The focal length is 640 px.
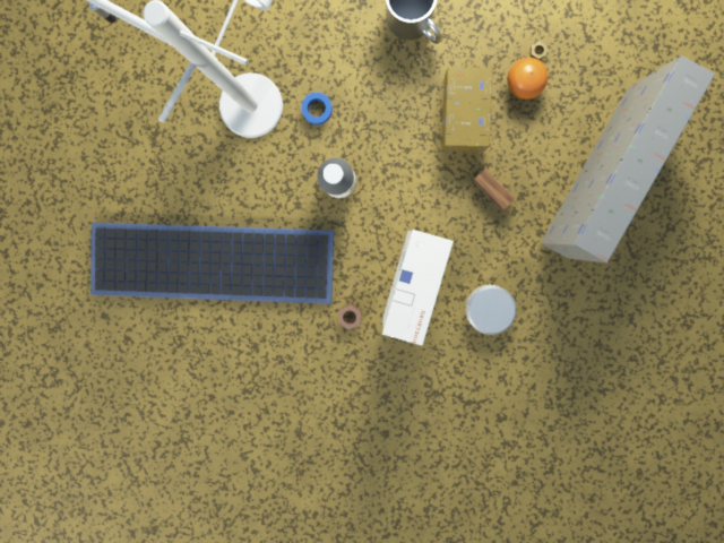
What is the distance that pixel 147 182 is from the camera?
1.145 meters

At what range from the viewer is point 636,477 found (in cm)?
114.0

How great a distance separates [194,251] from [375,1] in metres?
0.541

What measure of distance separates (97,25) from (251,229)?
1.488ft

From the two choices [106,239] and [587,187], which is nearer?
[587,187]

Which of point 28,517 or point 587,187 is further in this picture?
point 28,517

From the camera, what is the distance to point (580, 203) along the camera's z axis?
100.3 centimetres

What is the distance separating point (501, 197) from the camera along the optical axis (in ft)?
3.570

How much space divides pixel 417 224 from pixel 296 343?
30.4 centimetres

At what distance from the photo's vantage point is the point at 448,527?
115.8 cm

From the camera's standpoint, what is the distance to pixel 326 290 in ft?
3.698

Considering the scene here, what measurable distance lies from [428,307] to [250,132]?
0.460m

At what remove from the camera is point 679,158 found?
1107 mm

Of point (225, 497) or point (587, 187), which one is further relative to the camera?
point (225, 497)

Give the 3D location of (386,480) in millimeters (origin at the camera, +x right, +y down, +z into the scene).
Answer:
(44, 378, 1158)

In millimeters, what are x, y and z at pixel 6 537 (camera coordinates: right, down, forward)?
(-664, 497, 1192)

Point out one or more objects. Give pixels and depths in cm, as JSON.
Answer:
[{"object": "box", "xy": [415, 286], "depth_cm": 91.5}, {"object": "block", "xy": [493, 189], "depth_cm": 108.8}, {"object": "can", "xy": [491, 309], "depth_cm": 109.9}]

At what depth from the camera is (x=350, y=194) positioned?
1122 mm
